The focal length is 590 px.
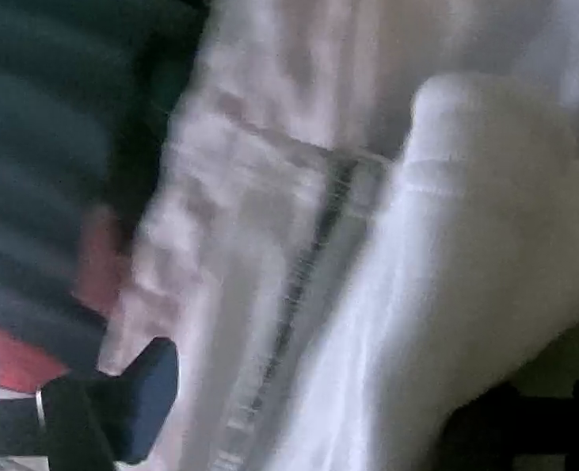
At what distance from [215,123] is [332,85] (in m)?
0.169

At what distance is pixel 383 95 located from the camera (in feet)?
0.849

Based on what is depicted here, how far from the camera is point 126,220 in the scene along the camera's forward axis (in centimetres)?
130.2

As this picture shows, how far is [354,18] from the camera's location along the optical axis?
300mm

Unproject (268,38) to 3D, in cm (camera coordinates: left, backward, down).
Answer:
(1.5, -39.4, -13.7)

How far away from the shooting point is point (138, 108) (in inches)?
53.78

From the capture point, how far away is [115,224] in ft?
4.447

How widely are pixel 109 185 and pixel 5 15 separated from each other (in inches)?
21.57

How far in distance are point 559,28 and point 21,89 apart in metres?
1.481

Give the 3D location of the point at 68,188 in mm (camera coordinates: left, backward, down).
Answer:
(582, -1475, -123)

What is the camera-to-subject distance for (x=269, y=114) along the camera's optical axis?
0.373 m

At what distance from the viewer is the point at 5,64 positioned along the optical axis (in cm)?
136.0

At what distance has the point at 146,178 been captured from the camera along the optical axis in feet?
4.110

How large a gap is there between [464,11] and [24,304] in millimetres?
1528

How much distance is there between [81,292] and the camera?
1.416 m

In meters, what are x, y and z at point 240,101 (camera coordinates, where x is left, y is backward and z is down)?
(0.036, -0.421, -0.097)

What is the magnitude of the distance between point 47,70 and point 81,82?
0.325ft
